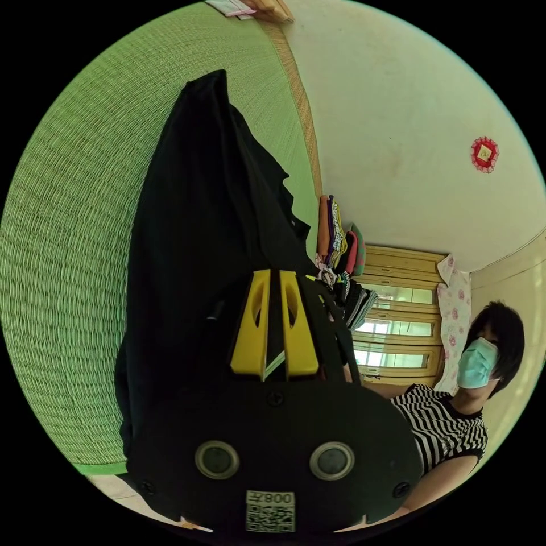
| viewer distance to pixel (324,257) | 109 cm |
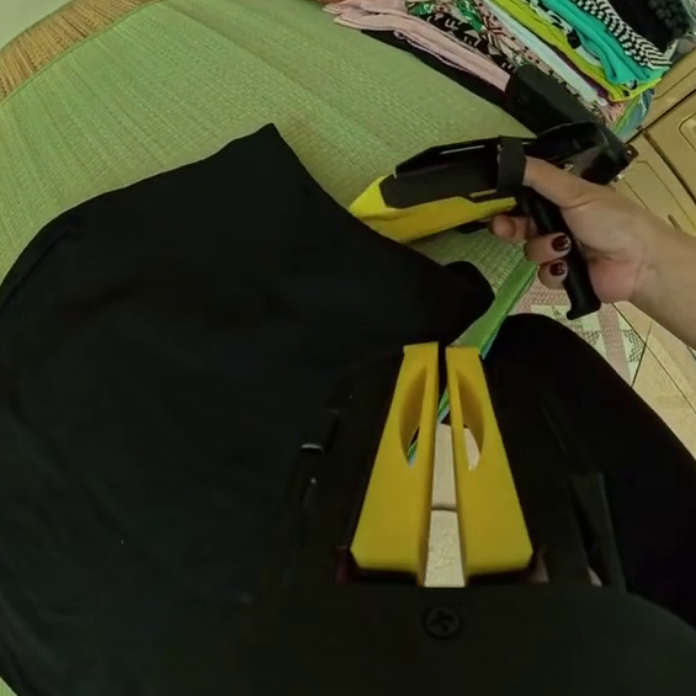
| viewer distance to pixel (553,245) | 19 cm |
